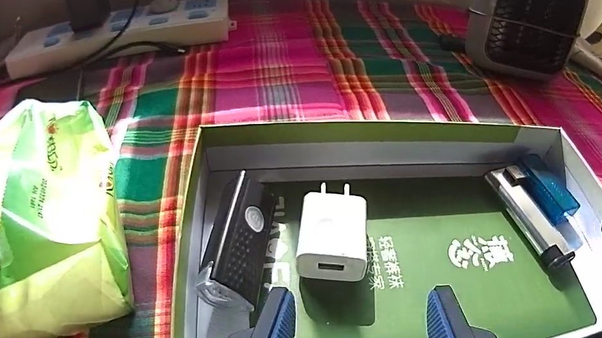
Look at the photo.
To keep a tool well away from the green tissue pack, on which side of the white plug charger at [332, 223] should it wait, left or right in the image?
right

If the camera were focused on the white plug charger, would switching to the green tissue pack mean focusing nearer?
yes

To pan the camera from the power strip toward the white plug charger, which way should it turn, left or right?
right

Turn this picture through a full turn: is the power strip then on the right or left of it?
left

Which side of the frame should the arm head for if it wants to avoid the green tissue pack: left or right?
right

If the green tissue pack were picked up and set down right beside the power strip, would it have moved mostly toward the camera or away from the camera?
away from the camera

